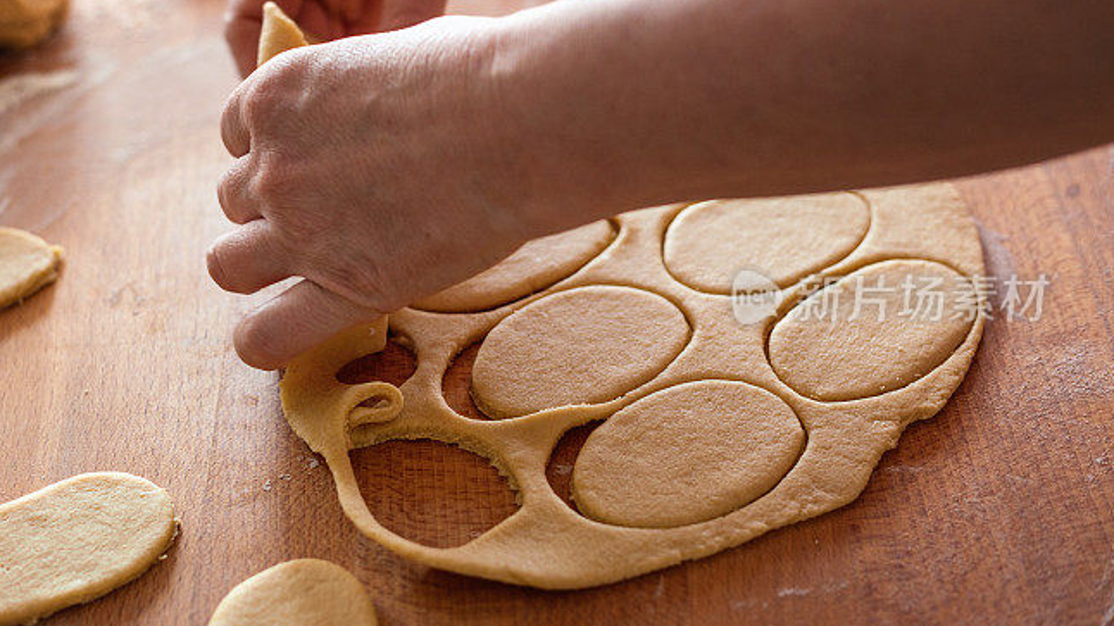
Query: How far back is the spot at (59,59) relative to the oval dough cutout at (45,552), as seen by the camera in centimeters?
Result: 22.2 cm
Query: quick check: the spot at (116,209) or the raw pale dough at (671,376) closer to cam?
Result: the raw pale dough at (671,376)
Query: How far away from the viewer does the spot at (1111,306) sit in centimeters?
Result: 62.5 cm
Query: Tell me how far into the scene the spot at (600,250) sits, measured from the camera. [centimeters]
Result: 66.5 cm
